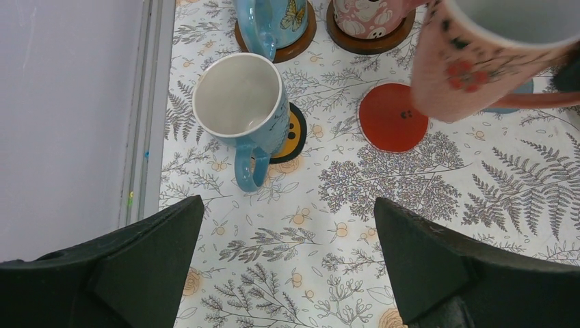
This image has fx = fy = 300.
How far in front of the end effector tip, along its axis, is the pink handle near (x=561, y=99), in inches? Estimated 2.9 inches.
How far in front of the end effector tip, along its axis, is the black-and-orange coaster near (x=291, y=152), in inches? Estimated 6.0 inches.
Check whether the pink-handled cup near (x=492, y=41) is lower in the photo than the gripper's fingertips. No.
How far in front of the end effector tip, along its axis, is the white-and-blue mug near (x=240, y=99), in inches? Estimated 7.1 inches.
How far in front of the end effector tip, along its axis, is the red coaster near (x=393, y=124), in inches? Estimated 6.6 inches.
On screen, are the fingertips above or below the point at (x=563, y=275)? The fingertips appear above the point at (x=563, y=275) in the picture.
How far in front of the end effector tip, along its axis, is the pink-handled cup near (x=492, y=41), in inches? Estimated 2.4 inches.
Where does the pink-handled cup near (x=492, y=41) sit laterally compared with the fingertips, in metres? It's 0.104 metres to the right.
